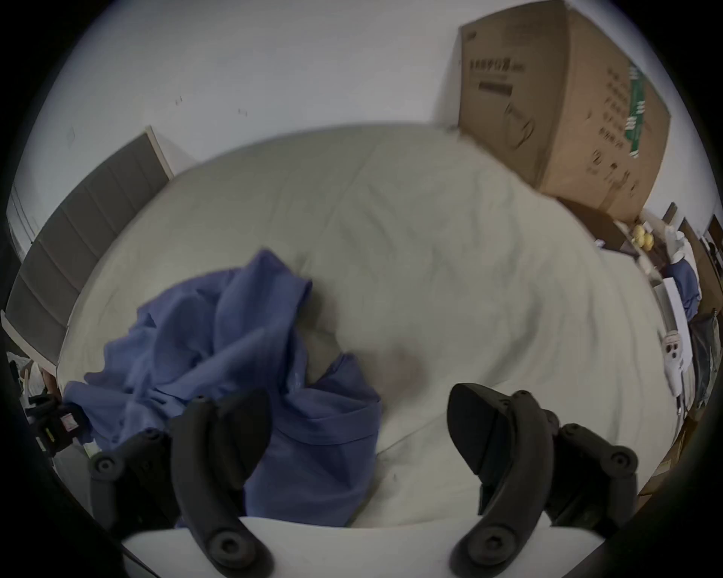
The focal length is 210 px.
<question>Could you estimate how far pixel (535, 350) is from the camera?</question>
<answer>approximately 149 millimeters</answer>
<question>Looking from the camera, how much further away is pixel (321, 107) than pixel (293, 352)?</question>
<answer>approximately 491 millimeters</answer>
<question>If I'm looking through this camera, how far away is pixel (371, 309)?</question>
<answer>approximately 187 millimeters</answer>
<question>For my depth test, please say which of pixel (396, 233) and pixel (362, 343) is the farther object.</question>
<answer>pixel (396, 233)</answer>
<question>Quick one: depth of pixel (433, 380)?</question>
<answer>approximately 148 millimeters</answer>
